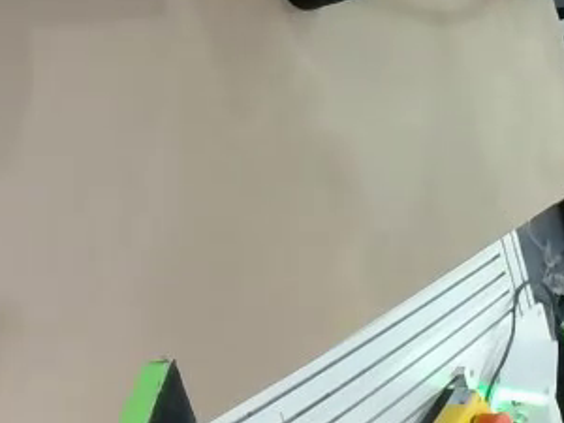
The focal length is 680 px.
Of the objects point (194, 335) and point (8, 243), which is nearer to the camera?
point (8, 243)

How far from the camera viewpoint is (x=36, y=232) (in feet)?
1.408

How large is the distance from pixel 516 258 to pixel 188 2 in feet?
2.345

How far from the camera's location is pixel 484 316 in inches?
37.72

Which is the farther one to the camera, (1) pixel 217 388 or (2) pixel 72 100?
(1) pixel 217 388

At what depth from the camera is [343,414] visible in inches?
30.21

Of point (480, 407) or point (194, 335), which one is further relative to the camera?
point (480, 407)

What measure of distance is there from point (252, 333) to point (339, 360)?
10.56 inches

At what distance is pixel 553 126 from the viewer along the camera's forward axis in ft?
2.948

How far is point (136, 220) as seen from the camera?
47.9 cm

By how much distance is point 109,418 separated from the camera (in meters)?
0.446

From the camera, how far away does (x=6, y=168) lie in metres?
0.420

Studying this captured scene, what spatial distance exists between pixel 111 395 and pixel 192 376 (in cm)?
6.7

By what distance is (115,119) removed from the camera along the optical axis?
0.476m

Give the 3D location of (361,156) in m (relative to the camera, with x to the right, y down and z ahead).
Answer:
(0.074, -0.051, 0.634)

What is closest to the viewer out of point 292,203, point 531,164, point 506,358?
point 292,203

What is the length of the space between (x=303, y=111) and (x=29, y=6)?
0.256 meters

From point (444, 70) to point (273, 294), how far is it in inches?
13.73

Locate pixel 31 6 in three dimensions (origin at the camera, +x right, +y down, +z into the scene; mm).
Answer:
(-176, -137, 437)

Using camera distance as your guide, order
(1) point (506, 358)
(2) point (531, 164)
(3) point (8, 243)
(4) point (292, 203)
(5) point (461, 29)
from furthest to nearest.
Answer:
(1) point (506, 358) > (2) point (531, 164) > (5) point (461, 29) > (4) point (292, 203) > (3) point (8, 243)

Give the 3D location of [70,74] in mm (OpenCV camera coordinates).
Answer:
(-148, -93, 455)

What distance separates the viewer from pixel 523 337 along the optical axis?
3.236 ft

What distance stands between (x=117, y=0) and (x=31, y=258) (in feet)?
0.650
